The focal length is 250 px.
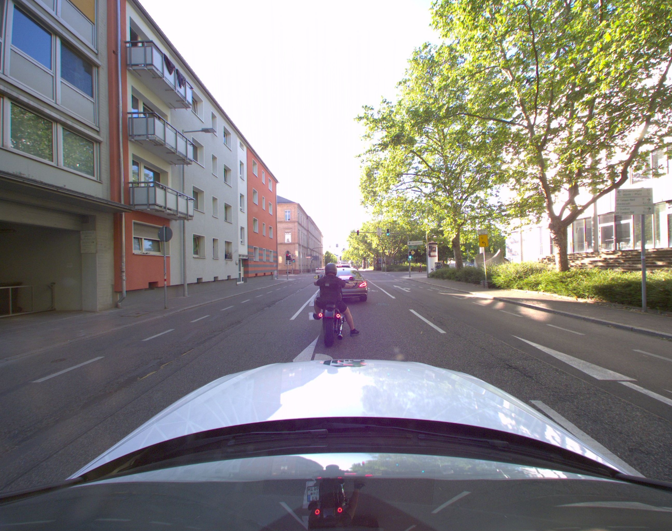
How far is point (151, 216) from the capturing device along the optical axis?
11.2 m

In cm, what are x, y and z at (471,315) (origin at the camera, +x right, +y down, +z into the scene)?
(393, 152, 752)

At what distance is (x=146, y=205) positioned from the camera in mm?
10004

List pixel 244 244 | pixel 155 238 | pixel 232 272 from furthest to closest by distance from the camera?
pixel 244 244 > pixel 232 272 > pixel 155 238

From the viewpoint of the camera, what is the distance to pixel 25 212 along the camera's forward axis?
7.34 meters

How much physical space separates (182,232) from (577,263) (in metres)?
25.0

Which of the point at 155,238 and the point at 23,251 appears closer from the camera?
the point at 23,251

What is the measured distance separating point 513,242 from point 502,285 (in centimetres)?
2322

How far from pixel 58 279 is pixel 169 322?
5333 millimetres

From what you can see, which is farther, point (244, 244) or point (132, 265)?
point (244, 244)

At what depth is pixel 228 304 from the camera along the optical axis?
11210mm

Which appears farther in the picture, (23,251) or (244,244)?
(244,244)

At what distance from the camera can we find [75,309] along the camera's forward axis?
9051 mm

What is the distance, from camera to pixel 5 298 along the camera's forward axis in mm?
8477

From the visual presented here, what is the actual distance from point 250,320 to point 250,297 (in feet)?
20.9

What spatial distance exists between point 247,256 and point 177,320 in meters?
14.1

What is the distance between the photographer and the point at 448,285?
58.5 feet

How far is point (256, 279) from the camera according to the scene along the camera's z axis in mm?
24751

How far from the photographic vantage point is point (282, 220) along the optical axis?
48.7m

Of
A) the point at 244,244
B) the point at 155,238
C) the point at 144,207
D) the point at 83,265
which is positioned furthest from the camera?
the point at 244,244

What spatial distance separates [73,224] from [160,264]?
3.40 meters

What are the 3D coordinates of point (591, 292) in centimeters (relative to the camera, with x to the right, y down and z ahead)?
(892, 98, 893)

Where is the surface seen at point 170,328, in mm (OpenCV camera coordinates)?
(-4612, 1723, 6836)
